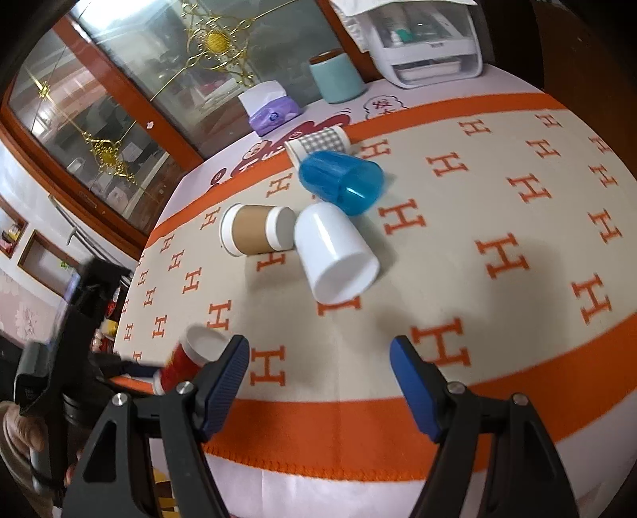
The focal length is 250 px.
What's the camera depth reading for the teal container at 337,78?
A. 3.9 in
B. 17.0 in
C. 8.2 in
B. 17.0 in
What's the camera depth reading for the spot at pixel 281,136?
A. 6.1 in
B. 13.6 in
C. 20.4 in
D. 9.1 in
C. 20.4 in
What's the camera depth reading for the blue plastic cup at 342,179?
A. 25.2 in
B. 41.1 in
C. 15.4 in
D. 9.5 in
D. 9.5 in
What's the camera depth reading for the H-patterned cloth at 498,199?
A. 0.8 in
B. 8.2 in
C. 1.8 in
D. 3.8 in
B. 8.2 in
What's the camera depth reading for the brown-sleeved cup at 255,231?
A. 16.3 in
B. 10.9 in
C. 35.9 in
D. 24.2 in
B. 10.9 in
What's the camera depth reading for the white cup at 335,255?
A. 4.2 in
B. 7.6 in
B. 7.6 in
